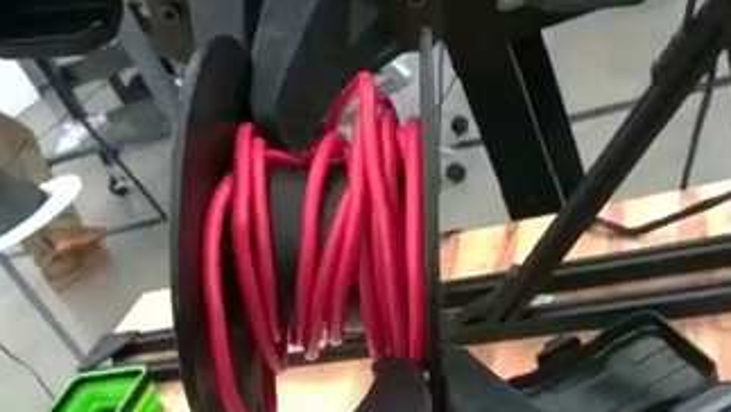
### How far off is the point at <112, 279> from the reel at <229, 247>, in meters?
3.186 meters

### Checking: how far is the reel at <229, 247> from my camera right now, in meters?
0.112 meters

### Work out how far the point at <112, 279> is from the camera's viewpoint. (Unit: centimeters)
310.1 centimeters

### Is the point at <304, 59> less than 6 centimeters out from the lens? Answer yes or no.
No

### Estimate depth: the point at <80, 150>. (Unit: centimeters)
360.3 centimeters

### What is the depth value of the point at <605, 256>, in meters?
0.645 meters

